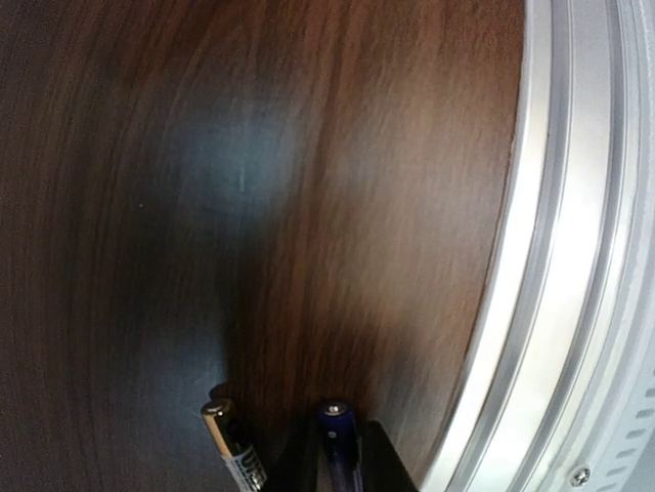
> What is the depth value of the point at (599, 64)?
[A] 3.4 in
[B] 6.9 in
[A] 3.4 in
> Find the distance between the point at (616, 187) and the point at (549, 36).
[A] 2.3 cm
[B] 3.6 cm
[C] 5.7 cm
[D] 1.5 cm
[C] 5.7 cm
